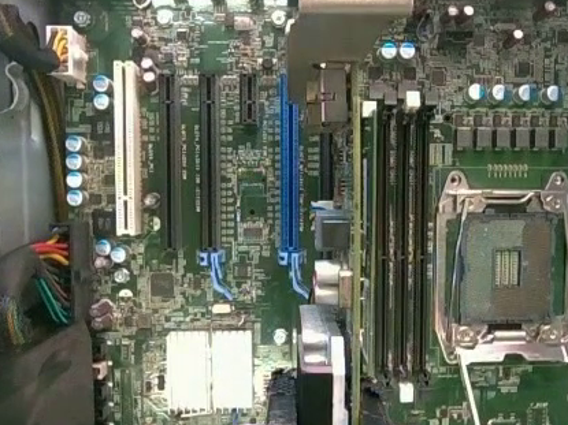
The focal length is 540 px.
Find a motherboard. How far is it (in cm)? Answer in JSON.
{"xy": [230, 189], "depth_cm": 28.0}
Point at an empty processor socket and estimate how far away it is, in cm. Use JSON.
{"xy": [509, 258], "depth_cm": 28.7}
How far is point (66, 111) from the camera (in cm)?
27.4
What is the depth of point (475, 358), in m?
0.277
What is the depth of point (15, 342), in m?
0.212
